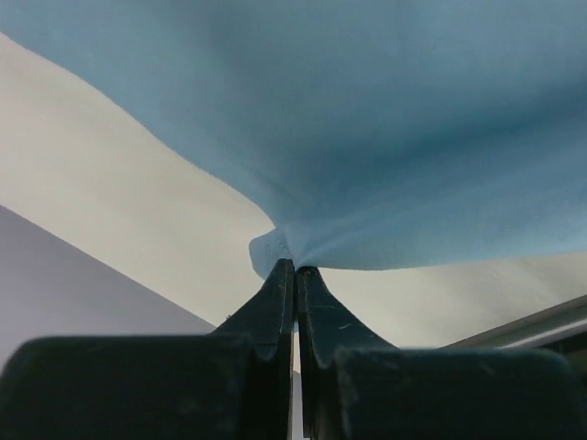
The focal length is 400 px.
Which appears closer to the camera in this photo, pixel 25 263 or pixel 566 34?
pixel 566 34

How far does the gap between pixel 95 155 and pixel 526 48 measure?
0.236 m

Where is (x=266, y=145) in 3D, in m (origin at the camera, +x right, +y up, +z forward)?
(-0.014, 0.038, 0.201)

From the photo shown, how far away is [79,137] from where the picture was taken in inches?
9.47

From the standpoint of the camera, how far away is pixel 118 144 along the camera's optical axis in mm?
235

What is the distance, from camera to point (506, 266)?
21.9 cm

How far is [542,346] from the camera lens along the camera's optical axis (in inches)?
9.84

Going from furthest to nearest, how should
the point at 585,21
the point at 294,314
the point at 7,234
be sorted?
the point at 7,234 > the point at 585,21 > the point at 294,314

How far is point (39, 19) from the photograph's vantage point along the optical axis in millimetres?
188

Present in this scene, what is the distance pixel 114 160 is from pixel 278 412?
0.228 metres

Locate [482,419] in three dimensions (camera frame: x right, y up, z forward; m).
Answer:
(0.014, -0.015, 0.030)

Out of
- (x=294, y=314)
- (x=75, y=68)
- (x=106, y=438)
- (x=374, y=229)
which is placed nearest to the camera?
(x=106, y=438)

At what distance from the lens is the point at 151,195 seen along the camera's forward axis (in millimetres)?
260

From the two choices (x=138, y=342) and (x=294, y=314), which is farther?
(x=294, y=314)

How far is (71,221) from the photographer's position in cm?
31.0

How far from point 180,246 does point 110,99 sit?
0.385ft

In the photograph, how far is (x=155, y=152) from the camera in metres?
0.232

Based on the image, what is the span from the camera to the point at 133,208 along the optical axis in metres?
0.276

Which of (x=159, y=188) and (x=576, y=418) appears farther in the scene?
(x=159, y=188)

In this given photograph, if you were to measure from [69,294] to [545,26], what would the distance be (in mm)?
411

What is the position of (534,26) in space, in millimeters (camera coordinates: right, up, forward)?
(84, 67, 135)

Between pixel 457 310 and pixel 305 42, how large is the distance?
0.627 feet

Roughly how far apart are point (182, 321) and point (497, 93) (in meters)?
0.325
